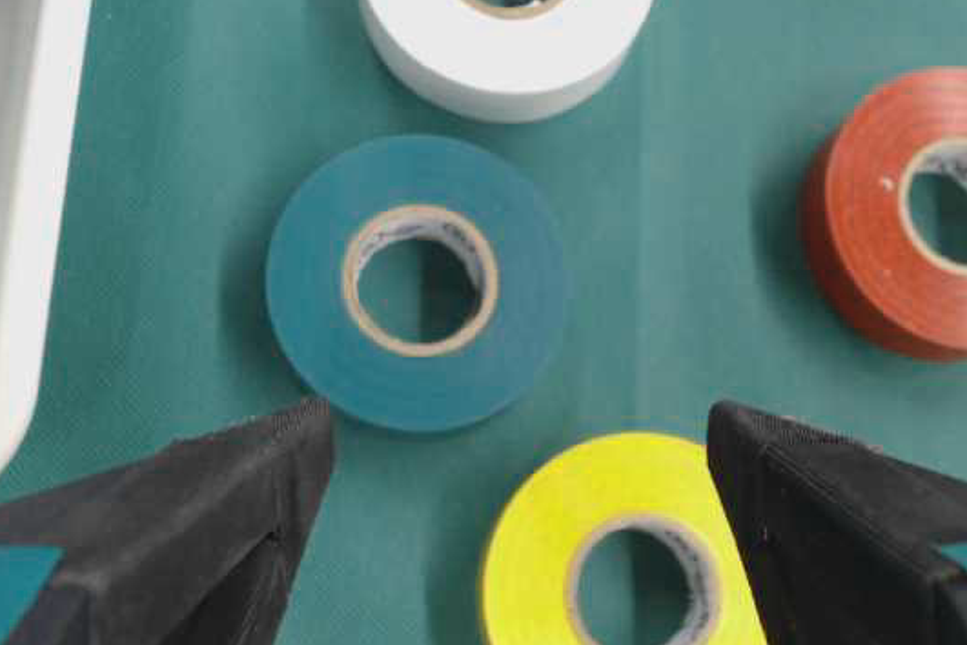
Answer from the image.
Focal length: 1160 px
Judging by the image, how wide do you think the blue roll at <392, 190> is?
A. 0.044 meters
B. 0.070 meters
B. 0.070 meters

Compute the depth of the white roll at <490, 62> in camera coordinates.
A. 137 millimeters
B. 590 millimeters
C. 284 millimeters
C. 284 millimeters

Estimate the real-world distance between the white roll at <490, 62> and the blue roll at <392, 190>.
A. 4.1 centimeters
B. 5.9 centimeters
A. 4.1 centimeters

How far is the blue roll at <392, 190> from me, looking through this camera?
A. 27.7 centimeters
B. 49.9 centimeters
A. 27.7 centimeters

